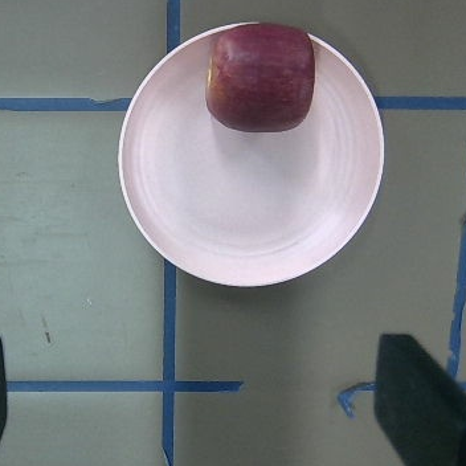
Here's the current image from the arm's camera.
Need the vertical delta between the gripper's pointing axis and the apple in tool coordinates.
Answer: In the tool frame, the up-or-down offset from the tool line to the apple is 7.0 cm up.
Checking: how far is the apple from my camera right now?
Answer: The depth of the apple is 39.4 cm.
Operator check: the apple left or right of TCP?
Answer: The apple lies to the gripper's right.
